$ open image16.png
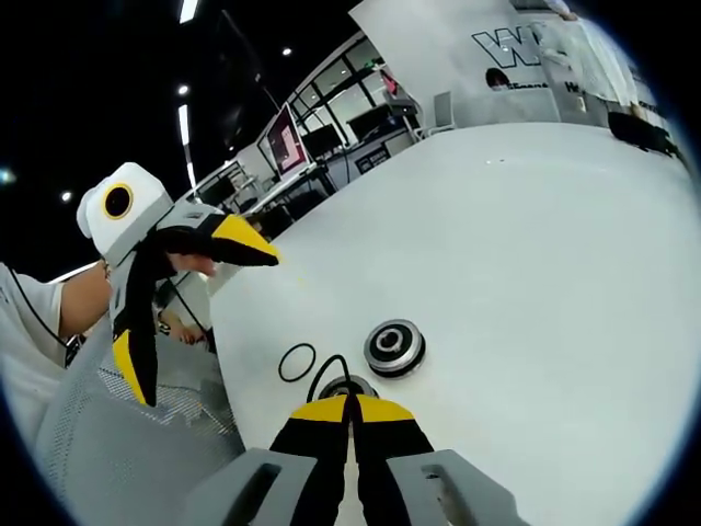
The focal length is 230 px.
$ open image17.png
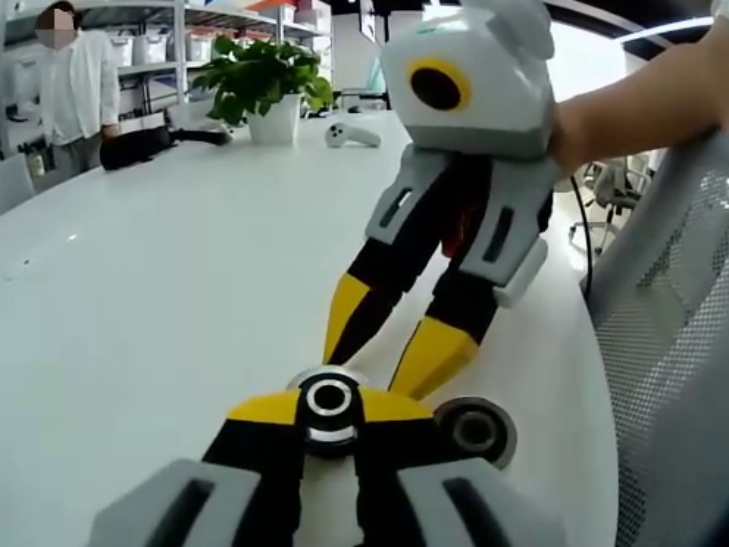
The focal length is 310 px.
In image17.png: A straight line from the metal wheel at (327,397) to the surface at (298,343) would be 6.1 centimetres long.
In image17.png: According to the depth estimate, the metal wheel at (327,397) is 12.3 centimetres from the camera.
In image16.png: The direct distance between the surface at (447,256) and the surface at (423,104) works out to 230.6 centimetres.
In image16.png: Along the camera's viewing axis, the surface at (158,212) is 12.9 centimetres out.
